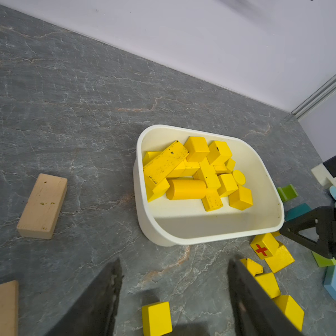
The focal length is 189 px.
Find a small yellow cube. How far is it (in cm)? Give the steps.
Pixel: (157, 318)
Endpoints: (142, 321), (170, 317)
Span in pixels = sqrt((170 - 142)**2 + (321 - 317)**2) = 28 px
Real span ~ 3.0 cm
Depth = focal length * real span / span in pixels = 189 * 3.0 / 28 = 20.2 cm
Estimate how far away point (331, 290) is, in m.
0.35
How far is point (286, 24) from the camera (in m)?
0.52
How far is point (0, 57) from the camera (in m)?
0.30
